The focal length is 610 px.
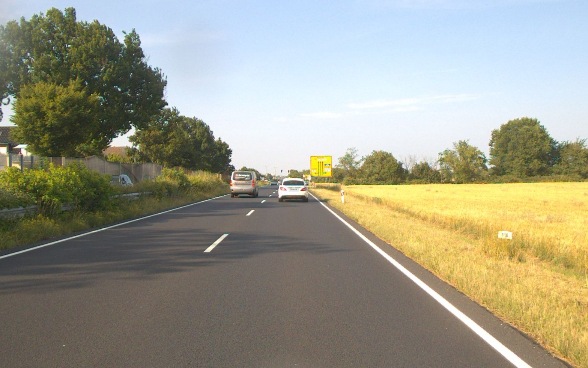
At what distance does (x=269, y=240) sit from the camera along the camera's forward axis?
48.7 ft

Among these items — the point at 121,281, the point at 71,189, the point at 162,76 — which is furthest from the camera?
the point at 162,76

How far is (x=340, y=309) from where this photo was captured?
7.03 meters

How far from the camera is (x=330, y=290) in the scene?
8.25 m

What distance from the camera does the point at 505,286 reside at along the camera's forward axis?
8.40m

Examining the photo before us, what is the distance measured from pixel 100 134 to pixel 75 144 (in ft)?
49.1

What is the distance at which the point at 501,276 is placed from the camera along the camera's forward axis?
9545mm

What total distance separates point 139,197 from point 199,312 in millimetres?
22468

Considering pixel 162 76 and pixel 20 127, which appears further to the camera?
pixel 162 76

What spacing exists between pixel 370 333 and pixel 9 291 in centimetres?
494

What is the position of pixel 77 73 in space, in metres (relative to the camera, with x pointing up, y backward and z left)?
(11.64, -66.82, 23.81)

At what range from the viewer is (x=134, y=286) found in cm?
846

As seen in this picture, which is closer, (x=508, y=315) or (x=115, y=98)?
(x=508, y=315)

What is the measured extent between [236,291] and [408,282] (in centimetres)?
260

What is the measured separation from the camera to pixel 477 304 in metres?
7.43

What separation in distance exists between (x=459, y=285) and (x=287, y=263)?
10.9 ft

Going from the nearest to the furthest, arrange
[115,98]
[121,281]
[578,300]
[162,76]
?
[578,300], [121,281], [115,98], [162,76]

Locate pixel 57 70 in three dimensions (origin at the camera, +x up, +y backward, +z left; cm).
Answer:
(1201, -6739, 2632)

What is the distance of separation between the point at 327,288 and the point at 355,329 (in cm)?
232

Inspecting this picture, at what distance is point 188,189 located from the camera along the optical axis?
129 ft

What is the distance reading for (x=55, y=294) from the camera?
26.0 feet

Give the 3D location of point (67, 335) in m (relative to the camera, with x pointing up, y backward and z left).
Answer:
(-1.38, -5.85, 2.17)
